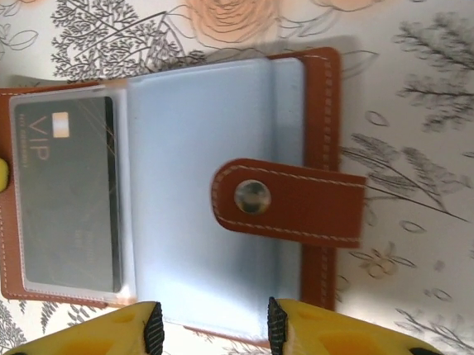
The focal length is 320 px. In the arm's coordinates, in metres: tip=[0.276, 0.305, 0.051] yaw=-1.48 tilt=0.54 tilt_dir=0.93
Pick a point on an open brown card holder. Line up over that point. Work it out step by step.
Open brown card holder: pixel (193, 201)
Where the gripper would land: (244, 284)
Offset right in the picture ≈ -0.019 m
Offset up in the picture ≈ 0.030 m
Picture right, in the arm's axes = (cos(yaw), sin(yaw)) = (cos(-1.48), sin(-1.48)) = (0.091, -0.996)
Picture up, in the arm's axes = (-sin(yaw), cos(yaw)) = (0.996, 0.091)
Move = offset right * picture right + offset up * picture up = -0.019 * (0.091, -0.996) + 0.030 * (0.996, 0.091) = (0.028, 0.022) m
Target = tip + move = (0.276, 0.305) + (0.028, 0.022) = (0.304, 0.327) m
Distance to move = sqrt(0.028^2 + 0.022^2) = 0.036 m
Already lined up (within 0.02 m)? 0.036 >= 0.02, so no
